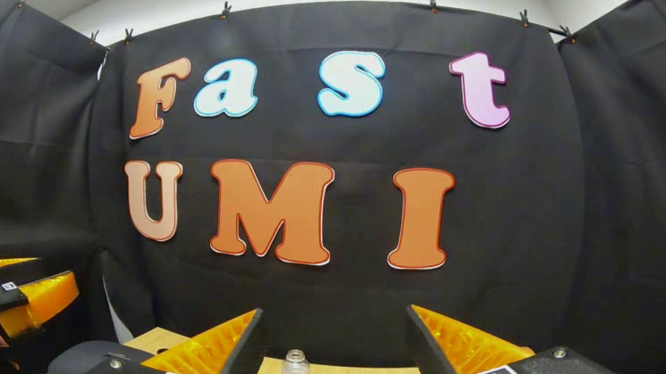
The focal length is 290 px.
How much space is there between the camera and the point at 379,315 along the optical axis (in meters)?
0.697

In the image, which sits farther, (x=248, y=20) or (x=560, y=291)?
(x=248, y=20)

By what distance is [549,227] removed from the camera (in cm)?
65.0

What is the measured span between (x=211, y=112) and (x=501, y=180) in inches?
34.21

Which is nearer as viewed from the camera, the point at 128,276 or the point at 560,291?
the point at 560,291

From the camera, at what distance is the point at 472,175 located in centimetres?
69.7

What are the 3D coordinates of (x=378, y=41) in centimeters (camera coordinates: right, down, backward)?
(14.5, -51.6, -78.6)

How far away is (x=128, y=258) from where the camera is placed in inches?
31.11

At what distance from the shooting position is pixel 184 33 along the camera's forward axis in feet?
2.642

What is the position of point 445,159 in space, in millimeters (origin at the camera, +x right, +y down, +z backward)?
(295, -82, -709)

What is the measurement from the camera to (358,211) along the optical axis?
72.2cm

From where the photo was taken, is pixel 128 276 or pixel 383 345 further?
pixel 128 276

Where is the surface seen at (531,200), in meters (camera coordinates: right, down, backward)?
(0.557, 0.044, -0.667)

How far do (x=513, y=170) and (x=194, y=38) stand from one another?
1.143 m

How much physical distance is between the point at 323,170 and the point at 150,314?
0.890 meters

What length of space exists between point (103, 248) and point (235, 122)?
0.719m

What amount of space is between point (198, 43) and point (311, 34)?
40.7 cm

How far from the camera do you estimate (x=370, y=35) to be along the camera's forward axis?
795 mm

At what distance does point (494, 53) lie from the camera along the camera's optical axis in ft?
2.449

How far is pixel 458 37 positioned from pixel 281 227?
88.6 centimetres

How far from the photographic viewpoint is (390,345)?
2.242 feet
